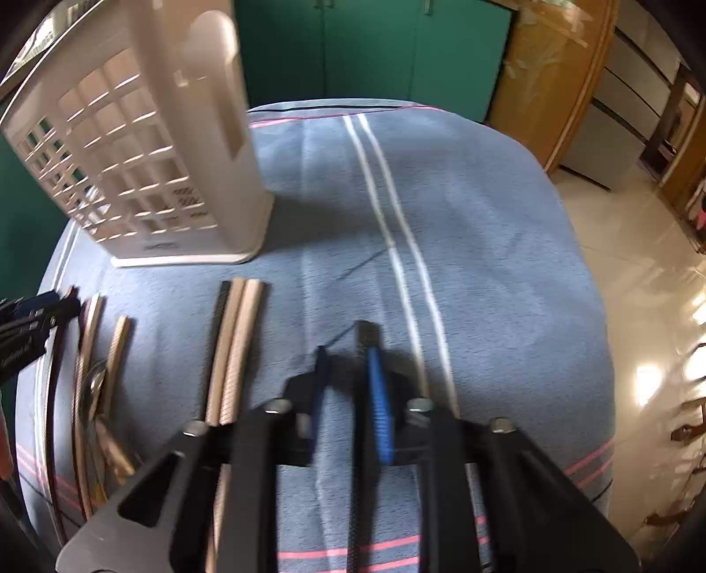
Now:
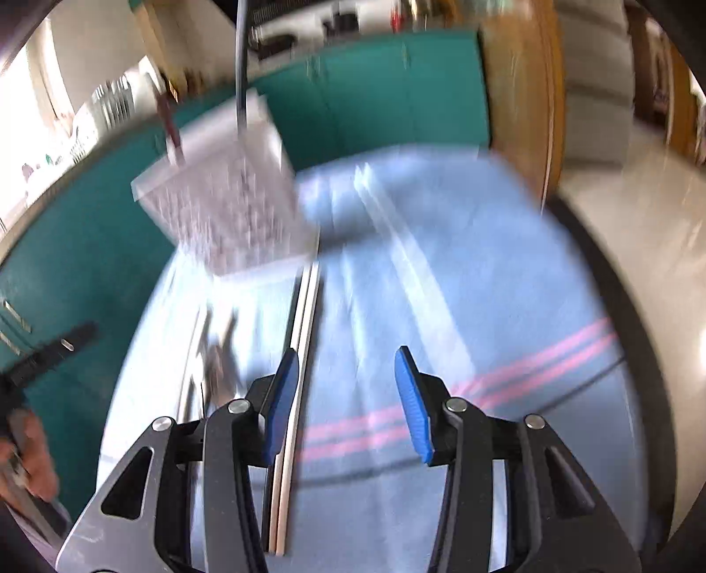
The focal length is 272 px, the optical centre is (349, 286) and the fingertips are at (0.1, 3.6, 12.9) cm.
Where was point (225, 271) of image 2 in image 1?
[127, 255]
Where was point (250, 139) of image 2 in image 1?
[163, 20]
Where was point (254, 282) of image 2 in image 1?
[163, 277]
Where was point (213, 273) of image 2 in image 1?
[110, 257]
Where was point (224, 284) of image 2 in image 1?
[123, 274]
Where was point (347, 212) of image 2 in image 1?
[323, 180]
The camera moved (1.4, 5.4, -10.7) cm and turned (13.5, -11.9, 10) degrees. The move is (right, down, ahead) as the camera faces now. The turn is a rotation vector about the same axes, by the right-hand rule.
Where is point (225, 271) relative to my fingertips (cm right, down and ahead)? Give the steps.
Match in image 1: (127, 255)
Lens distortion: large, but it mostly cancels out here
Without the rotation = (127, 255) rotated by (-13.5, 11.9, -10) degrees = (209, 349)
Disparity in y = 349 − 271 = 78 px
Pixels from centre = 349 − 286 = 63 px
Depth = (focal length × move down − pixels from centre × move ahead) ÷ disparity = (272 × 5.4 − 63 × (-10.7)) ÷ 78 = (1468.8 − (-674.1)) ÷ 78 = 2142.9 ÷ 78 = 27.5 cm
Right of the camera ≈ -13.5 cm
Down from the camera ≈ -1.6 cm
Offset = (right, down, depth) − fingertips = (-13.5, -1.6, 27.5) − (0.1, 3.6, 12.9) = (-13.6, -5.2, 14.6) cm
Is that point where the fingertips would close? no
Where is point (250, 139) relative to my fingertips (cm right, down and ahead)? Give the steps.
Match in image 1: (163, 20)
Lens distortion: too large to triangulate
Depth ≈ 18.0 cm
Right of the camera ≈ -7.7 cm
Down from the camera ≈ -11.5 cm
Offset = (right, down, depth) − fingertips = (-7.7, -11.5, 18.0) − (0.1, 3.6, 12.9) = (-7.8, -15.1, 5.1) cm
Is that point where the fingertips would close? no
